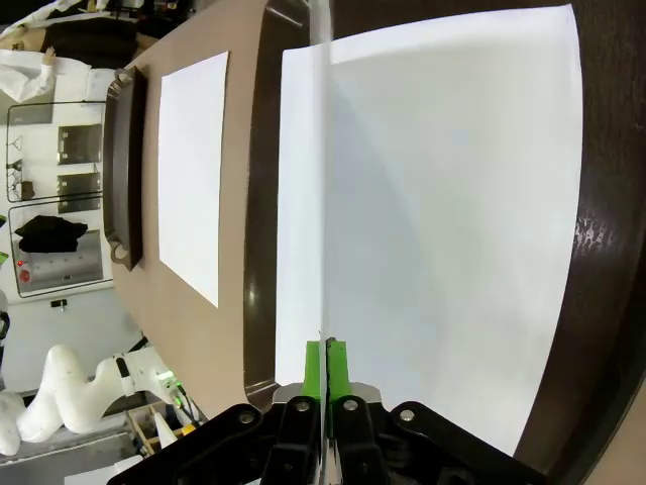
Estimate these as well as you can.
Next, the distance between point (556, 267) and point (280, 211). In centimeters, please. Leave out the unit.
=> 21.1
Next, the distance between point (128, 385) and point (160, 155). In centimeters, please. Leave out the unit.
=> 65.3
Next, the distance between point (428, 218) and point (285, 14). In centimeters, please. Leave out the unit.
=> 19.6
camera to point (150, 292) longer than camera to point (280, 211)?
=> yes
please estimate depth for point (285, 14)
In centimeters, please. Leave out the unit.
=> 24.4
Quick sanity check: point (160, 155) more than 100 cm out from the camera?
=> no
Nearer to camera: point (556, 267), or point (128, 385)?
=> point (556, 267)
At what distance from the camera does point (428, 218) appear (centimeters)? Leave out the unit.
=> 20.1
